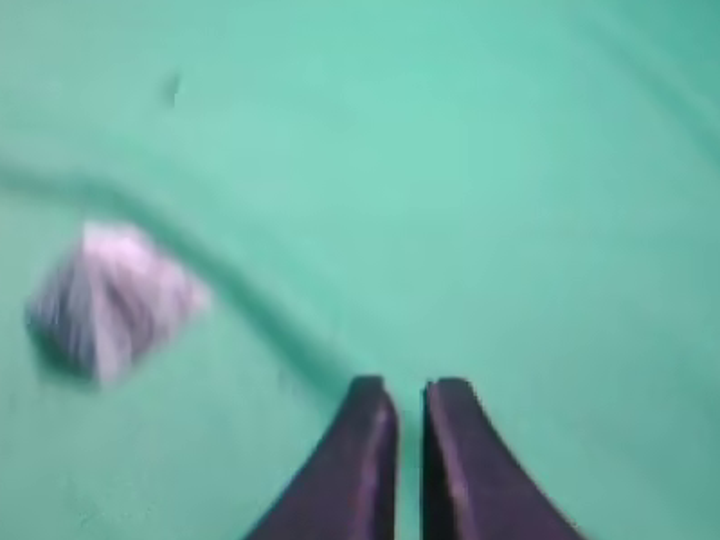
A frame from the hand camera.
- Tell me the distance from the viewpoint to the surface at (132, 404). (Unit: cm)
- 39.1 cm.
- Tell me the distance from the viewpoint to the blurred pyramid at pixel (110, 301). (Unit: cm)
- 38.0 cm.
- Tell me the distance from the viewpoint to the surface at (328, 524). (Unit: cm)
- 8.2 cm.
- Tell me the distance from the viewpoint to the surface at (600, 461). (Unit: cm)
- 36.4 cm.
